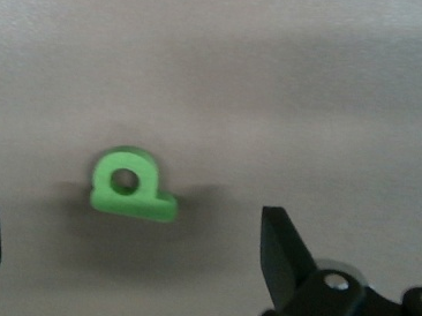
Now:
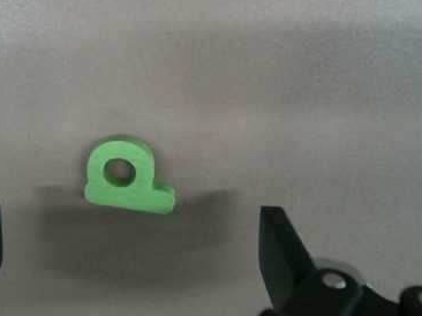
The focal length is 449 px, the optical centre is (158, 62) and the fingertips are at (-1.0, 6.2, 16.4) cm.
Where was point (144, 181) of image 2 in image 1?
[147, 190]
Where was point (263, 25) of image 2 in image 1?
[264, 45]
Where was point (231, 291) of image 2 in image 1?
[233, 282]
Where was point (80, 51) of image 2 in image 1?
[90, 66]
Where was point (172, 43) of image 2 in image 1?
[177, 60]
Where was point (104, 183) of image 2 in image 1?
[109, 192]
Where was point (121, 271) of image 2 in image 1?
[126, 263]
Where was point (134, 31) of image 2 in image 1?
[141, 49]
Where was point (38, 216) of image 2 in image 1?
[46, 218]
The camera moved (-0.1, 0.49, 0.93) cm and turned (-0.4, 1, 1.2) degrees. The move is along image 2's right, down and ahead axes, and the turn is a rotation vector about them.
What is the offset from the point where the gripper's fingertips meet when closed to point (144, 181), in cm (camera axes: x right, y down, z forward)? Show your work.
In image 1: (147, 190)
Lens distortion: small
Corrected for the turn = (147, 190) rotated by (0.4, -1, -1.2) degrees = (142, 187)
Parallax in y = 187 − 181 = 6 px, too small to triangulate
Depth ≈ 15.9 cm
Right of the camera = (x − centre x) × depth ÷ focal length = (144 − 158) × 15.9 ÷ 449 = -0.5 cm
Down from the camera = (y − centre y) × depth ÷ focal length = (181 − 62) × 15.9 ÷ 449 = 4.2 cm
Offset = (right, down, depth) − fingertips = (-0.5, 4.2, 15.9) − (-1.0, 6.2, 16.4) = (0.5, -2.0, -0.5) cm
Between the fingers? no
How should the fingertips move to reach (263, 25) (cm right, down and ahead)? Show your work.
In image 1: (264, 45)
Lens distortion: small
Corrected for the turn = (264, 45) rotated by (0.4, -1, -1.2) degrees = (255, 40)
Parallax in y = 40 − 25 = 15 px
Pixels from centre = 40 − 62 = -22 px
Depth = (focal length × move down − pixels from centre × move ahead) ÷ parallax = (449 × 0.49 − (-22) × 0.93) ÷ 15 = (220.01 − (-20.46)) ÷ 15 = 240.47 ÷ 15 = 16.0 cm
Right of the camera = (x − centre x) × depth ÷ focal length = (263 − 158) × 16.0 ÷ 449 = 3.7 cm
Down from the camera = (y − centre y) × depth ÷ focal length = (25 − 62) × 16.0 ÷ 449 = -1.3 cm
Offset = (right, down, depth) − fingertips = (3.7, -1.3, 16.0) − (-1.0, 6.2, 16.4) = (4.7, -7.5, -0.4) cm
Between the fingers? no
